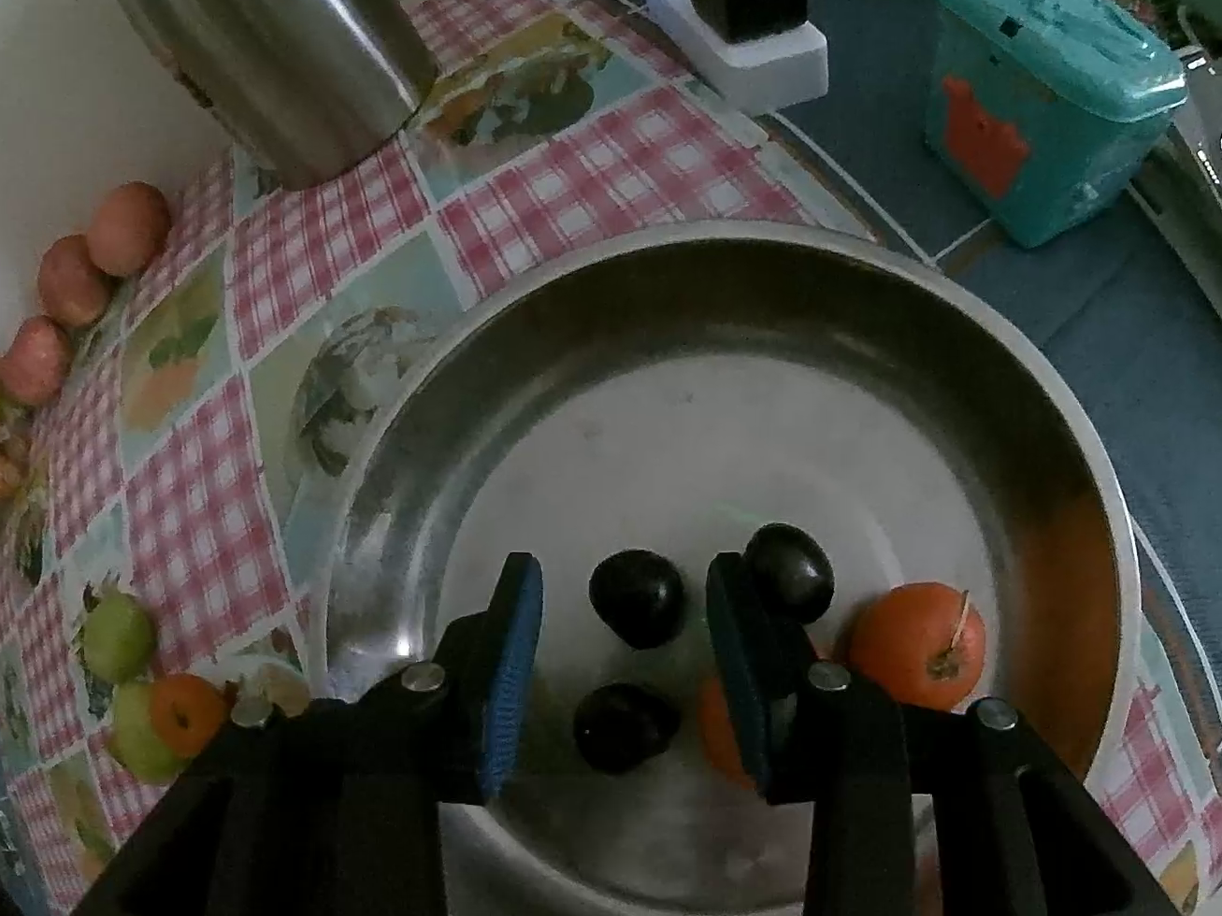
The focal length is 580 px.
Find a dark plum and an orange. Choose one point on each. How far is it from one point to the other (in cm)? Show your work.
Dark plum: at (637, 596), depth ≈ 14.3 cm
Orange: at (920, 642), depth ≈ 11.5 cm
Difference in the image plane ≈ 6.7 cm
Depth difference = 14.3 - 11.5 = 2.8 cm
Distance = sqrt(difference in the image plane^2 + depth difference^2) = sqrt(6.7^2 + 2.8^2) = 7.3 cm
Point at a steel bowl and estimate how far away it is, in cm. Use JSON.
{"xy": [1042, 379], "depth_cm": 12.3}
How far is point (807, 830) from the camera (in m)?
0.128
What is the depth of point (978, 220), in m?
0.179
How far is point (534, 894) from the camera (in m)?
0.128
